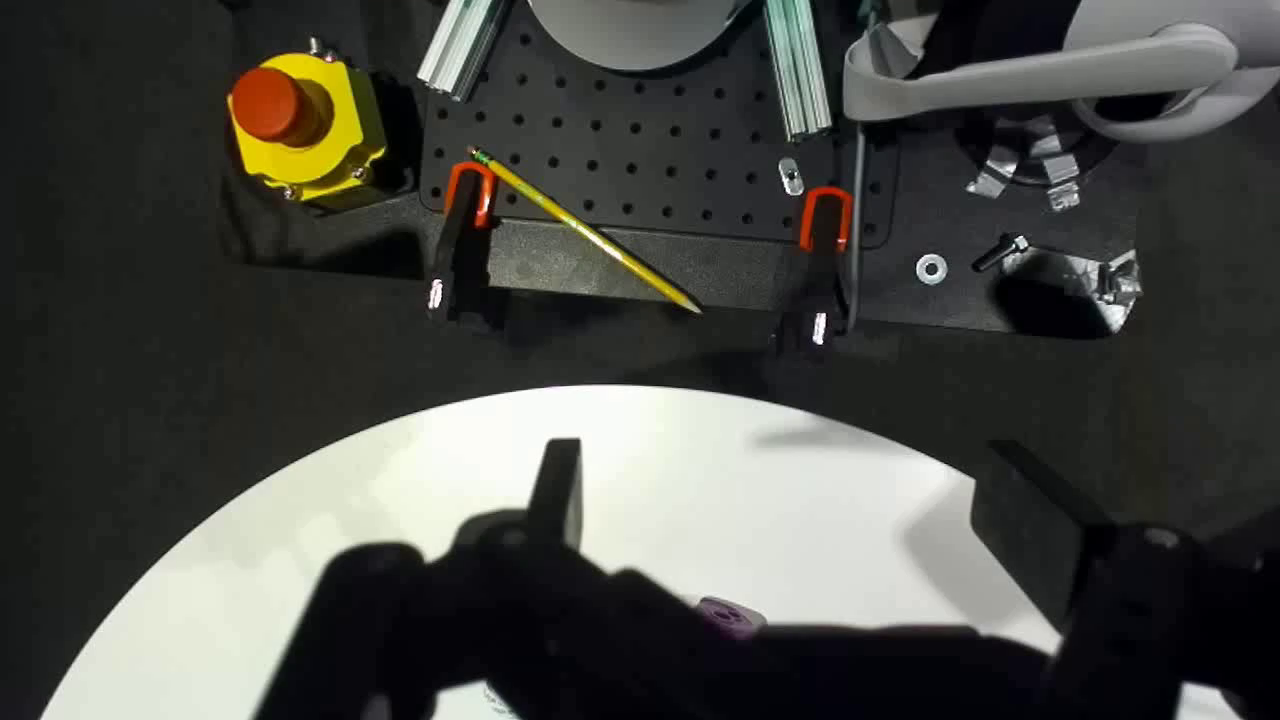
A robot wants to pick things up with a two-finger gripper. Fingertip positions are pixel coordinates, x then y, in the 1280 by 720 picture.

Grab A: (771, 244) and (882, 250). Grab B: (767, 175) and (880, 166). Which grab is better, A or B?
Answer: A

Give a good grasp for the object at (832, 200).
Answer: [[780, 251], [875, 246]]

